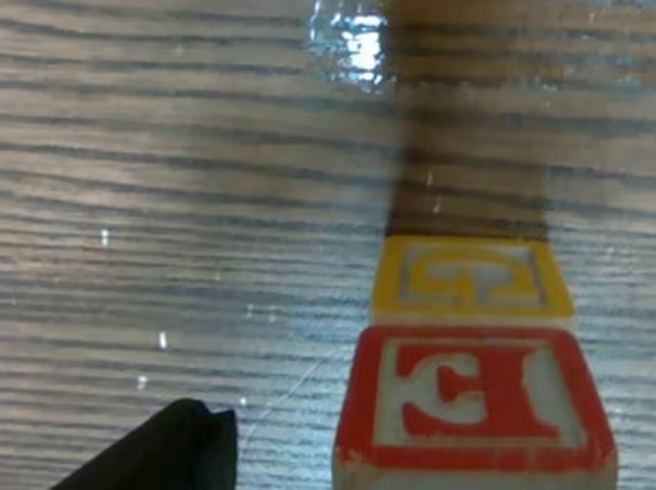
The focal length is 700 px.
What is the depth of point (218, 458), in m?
0.093
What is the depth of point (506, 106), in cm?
11.8
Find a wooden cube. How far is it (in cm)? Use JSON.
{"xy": [476, 450], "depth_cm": 7.3}
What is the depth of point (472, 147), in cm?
12.1
